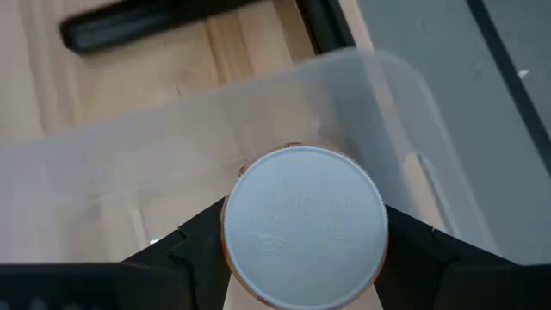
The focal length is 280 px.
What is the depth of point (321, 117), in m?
0.174
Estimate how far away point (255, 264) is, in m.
0.074
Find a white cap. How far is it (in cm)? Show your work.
Pixel: (306, 220)
Edges: (224, 227), (386, 227)
Span in pixels = 386 − 224 = 162 px
True span ≈ 4.5 cm
Distance from the camera = focal length × true span / span in pixels = 280 × 4.5 / 162 = 7.8 cm
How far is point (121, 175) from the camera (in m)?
0.167
